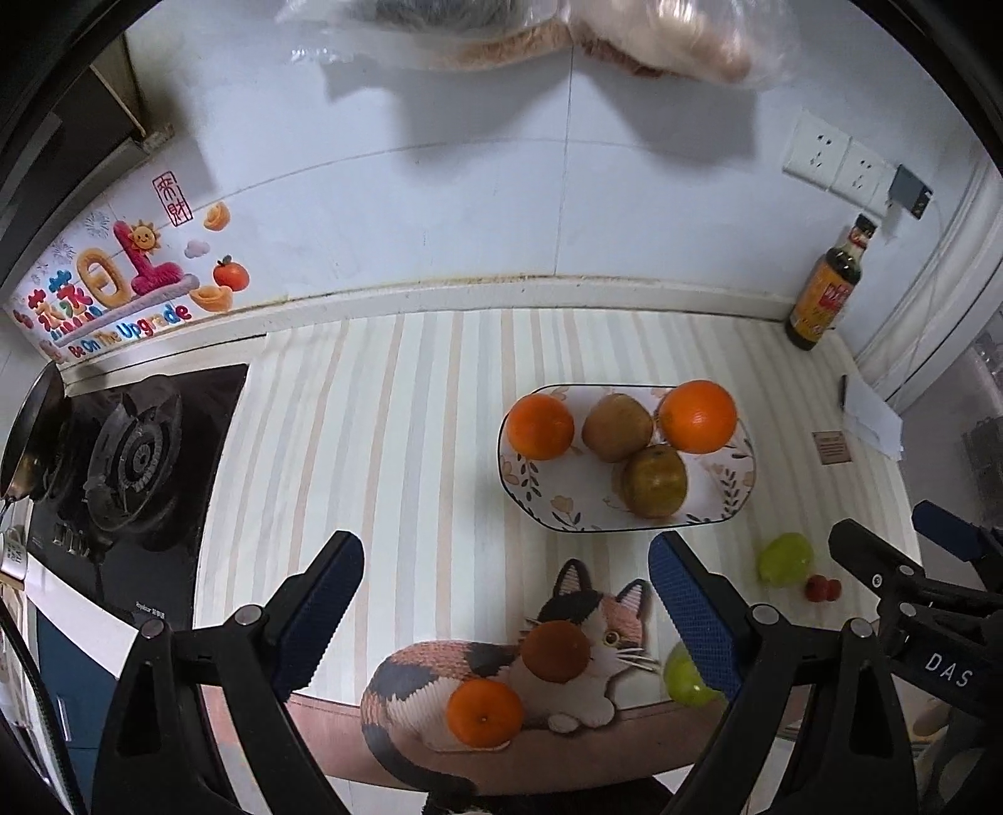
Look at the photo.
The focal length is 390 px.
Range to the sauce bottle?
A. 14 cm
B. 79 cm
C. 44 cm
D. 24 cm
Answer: C. 44 cm
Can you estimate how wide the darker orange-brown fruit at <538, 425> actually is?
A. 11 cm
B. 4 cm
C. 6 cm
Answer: C. 6 cm
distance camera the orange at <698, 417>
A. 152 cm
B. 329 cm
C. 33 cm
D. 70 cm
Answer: C. 33 cm
